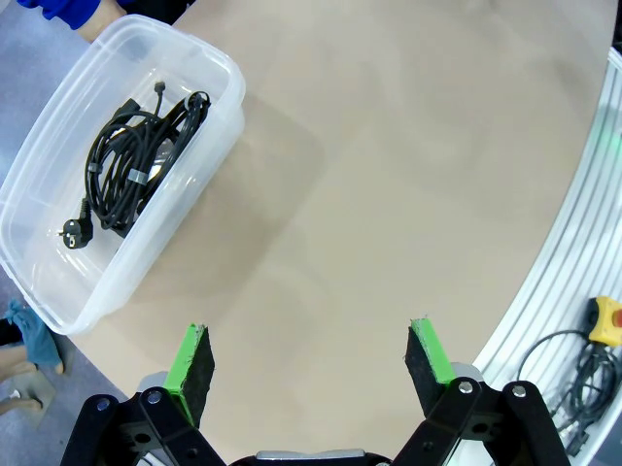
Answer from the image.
Is the point at (274,51) nearer than 33 inches to the camera or not? (yes/no)
Answer:
Yes
Estimate how far the point at (533,152) lies from the point at (53,404) in the physical scene. Give it in inches. No need to be exact.
Answer:
81
Could you estimate how far the point at (533,152) is from the camera in inches? No need to be exact.
Answer:
15
